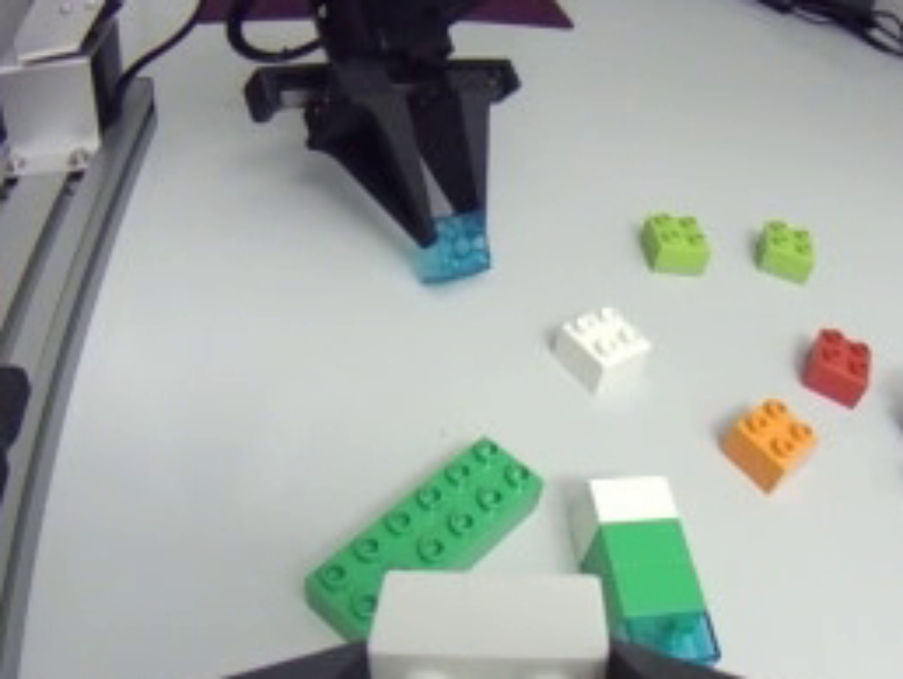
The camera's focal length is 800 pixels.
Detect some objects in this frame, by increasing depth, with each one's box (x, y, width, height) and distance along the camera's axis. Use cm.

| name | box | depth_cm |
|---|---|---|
| green lego brick | [581, 518, 123, 105] | 27.3 |
| green lego brick | [304, 438, 238, 202] | 29.3 |
| orange lego brick | [721, 399, 95, 95] | 33.9 |
| red lego brick | [802, 329, 70, 81] | 38.2 |
| green lego brick | [640, 214, 70, 62] | 42.5 |
| green lego brick | [756, 220, 60, 64] | 44.4 |

